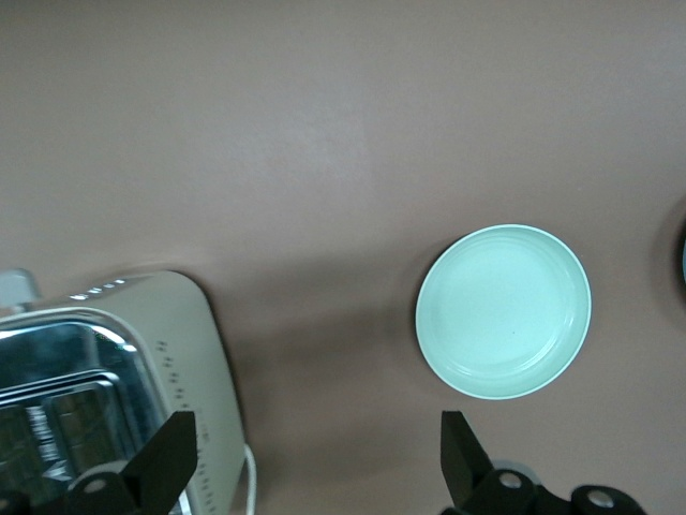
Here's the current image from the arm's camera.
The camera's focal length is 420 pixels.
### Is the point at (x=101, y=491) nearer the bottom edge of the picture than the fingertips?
Yes.

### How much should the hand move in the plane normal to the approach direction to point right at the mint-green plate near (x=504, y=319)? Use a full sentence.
To center the mint-green plate near (x=504, y=319) on the tool axis, the gripper moves 190 mm right and 30 mm down.

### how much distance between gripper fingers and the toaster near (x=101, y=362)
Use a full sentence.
The toaster near (x=101, y=362) lies roughly 187 mm from the fingertips.

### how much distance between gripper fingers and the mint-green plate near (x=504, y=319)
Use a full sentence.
The mint-green plate near (x=504, y=319) lies roughly 363 mm from the fingertips.

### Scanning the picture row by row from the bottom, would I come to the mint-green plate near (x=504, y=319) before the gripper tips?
No.

